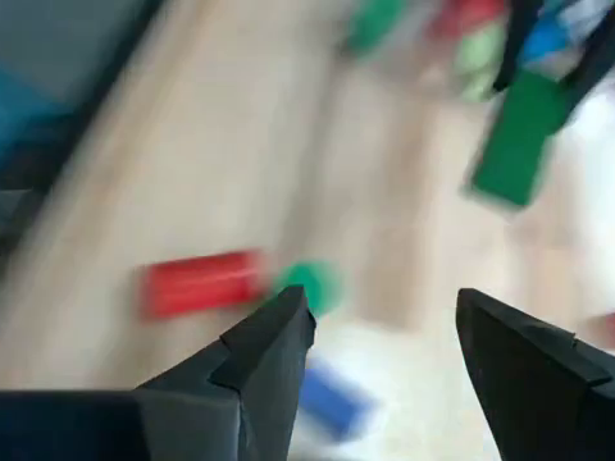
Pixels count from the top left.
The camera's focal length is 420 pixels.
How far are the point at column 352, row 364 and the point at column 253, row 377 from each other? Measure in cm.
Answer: about 20.5 centimeters
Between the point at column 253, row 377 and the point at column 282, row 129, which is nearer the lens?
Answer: the point at column 253, row 377
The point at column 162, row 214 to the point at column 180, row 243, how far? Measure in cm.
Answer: about 2.1 centimeters
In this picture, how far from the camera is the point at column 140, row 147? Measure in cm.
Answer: about 27.2 centimeters
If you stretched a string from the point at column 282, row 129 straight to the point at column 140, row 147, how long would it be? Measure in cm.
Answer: about 9.6 centimeters
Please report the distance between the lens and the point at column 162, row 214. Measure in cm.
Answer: about 25.9 centimeters
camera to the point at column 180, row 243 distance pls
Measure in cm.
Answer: about 25.5 centimeters
